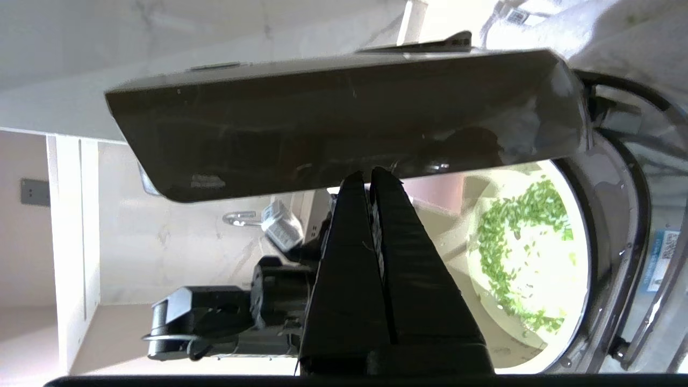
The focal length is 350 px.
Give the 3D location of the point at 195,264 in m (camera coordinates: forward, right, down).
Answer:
(1.505, -0.660, 0.305)

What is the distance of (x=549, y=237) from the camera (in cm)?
36.6

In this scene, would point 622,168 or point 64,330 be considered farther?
point 64,330

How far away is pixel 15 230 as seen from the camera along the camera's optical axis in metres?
1.205

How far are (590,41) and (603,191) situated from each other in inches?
9.42

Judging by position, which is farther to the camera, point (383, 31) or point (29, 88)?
point (383, 31)

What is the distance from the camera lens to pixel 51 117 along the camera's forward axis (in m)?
0.628

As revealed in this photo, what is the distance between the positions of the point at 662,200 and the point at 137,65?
2.515 feet

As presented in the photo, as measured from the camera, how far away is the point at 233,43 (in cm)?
67.7

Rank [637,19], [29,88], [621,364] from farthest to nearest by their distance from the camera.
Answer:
[29,88]
[637,19]
[621,364]

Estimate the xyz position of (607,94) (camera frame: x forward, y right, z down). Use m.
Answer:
(0.279, 0.209, -0.080)

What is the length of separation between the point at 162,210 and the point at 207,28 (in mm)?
922

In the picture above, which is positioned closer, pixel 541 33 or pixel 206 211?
pixel 541 33

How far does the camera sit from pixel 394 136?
5.49 inches

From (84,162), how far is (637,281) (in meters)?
1.325

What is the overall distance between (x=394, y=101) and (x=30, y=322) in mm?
1718

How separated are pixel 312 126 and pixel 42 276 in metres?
1.655

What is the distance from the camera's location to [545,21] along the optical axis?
1.424 feet

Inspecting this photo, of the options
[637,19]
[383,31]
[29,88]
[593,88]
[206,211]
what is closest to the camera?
[593,88]

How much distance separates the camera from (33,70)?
1.960ft

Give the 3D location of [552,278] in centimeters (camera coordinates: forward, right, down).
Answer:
(35.8, 21.1, 8.6)

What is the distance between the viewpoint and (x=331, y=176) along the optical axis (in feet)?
0.462

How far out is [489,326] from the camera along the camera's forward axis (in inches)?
15.45
